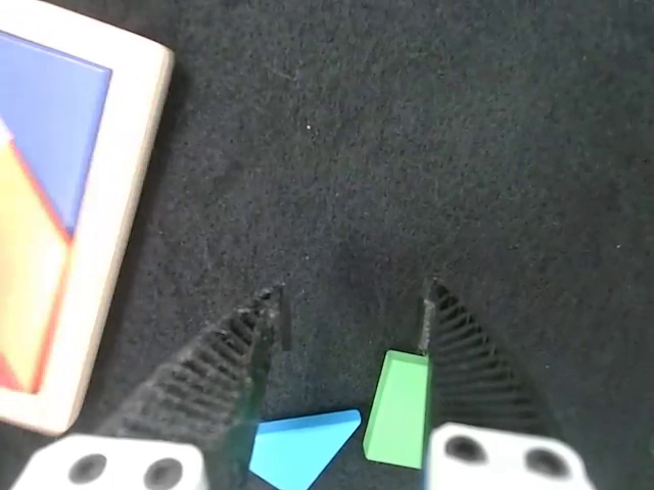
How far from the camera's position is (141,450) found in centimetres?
7.5

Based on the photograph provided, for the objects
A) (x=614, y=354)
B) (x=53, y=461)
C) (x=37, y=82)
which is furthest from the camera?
(x=614, y=354)

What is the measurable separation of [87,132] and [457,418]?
0.12 m

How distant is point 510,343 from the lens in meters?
0.15

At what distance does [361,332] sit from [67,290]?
89 millimetres

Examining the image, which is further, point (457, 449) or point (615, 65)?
point (615, 65)

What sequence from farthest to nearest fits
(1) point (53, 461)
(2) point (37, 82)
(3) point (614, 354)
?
(3) point (614, 354) > (2) point (37, 82) > (1) point (53, 461)

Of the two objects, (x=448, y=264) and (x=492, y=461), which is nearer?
(x=492, y=461)

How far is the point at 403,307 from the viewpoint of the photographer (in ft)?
0.48

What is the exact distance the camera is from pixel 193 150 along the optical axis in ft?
0.45

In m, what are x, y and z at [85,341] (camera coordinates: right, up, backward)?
(-0.071, -0.031, -0.140)

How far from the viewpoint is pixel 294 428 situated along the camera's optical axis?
143 mm

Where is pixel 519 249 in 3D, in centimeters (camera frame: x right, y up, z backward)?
(6.1, -0.4, -14.4)

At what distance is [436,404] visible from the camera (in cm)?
8.7

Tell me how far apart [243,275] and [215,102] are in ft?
0.17

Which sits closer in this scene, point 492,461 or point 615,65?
point 492,461

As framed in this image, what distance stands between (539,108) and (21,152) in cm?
14.9

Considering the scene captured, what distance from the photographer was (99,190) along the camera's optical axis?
13.3cm

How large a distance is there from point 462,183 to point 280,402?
9.0 cm

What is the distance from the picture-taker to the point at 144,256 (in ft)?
0.47

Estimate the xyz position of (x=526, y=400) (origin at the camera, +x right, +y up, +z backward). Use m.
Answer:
(0.039, -0.031, -0.088)

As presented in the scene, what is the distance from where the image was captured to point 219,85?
13.5 cm

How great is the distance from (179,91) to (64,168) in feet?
0.13
